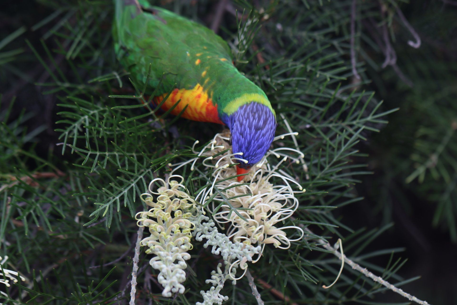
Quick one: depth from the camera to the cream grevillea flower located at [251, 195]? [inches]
14.2 in.

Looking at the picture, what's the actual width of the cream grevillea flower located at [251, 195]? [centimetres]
7.5 cm.

